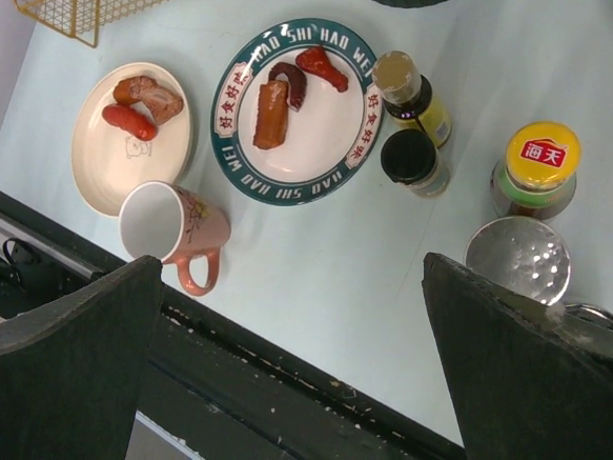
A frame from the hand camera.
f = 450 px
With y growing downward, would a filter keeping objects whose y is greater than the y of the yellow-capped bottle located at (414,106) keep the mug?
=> yes
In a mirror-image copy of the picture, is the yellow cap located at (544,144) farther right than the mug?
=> no
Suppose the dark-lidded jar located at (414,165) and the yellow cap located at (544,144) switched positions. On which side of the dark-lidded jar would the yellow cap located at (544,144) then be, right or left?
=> left
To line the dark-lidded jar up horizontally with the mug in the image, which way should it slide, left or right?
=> left
